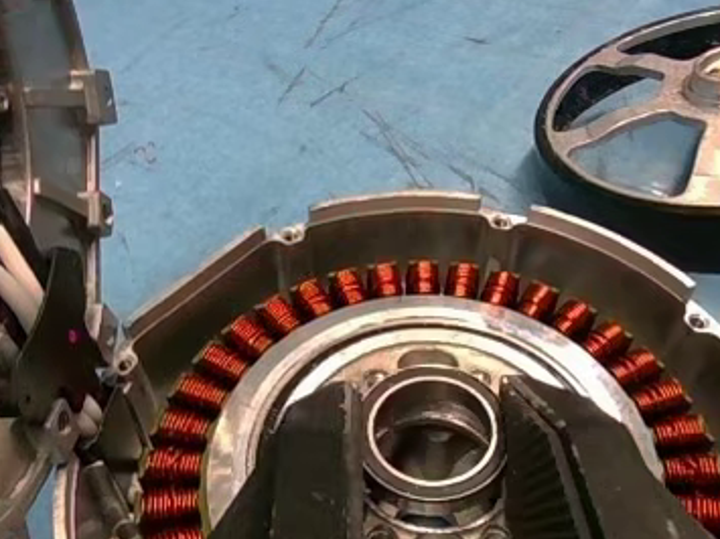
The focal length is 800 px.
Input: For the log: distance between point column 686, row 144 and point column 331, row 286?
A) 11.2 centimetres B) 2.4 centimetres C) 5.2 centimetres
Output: A)
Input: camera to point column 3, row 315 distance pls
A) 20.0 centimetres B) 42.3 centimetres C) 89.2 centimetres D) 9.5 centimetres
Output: D)
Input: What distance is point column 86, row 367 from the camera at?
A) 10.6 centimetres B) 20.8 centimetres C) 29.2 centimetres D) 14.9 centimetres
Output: A)
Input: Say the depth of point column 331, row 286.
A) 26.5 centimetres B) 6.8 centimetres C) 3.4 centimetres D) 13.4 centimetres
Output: D)
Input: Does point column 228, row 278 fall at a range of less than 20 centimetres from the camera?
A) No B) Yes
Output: B)
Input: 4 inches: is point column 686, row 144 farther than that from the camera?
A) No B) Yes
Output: B)
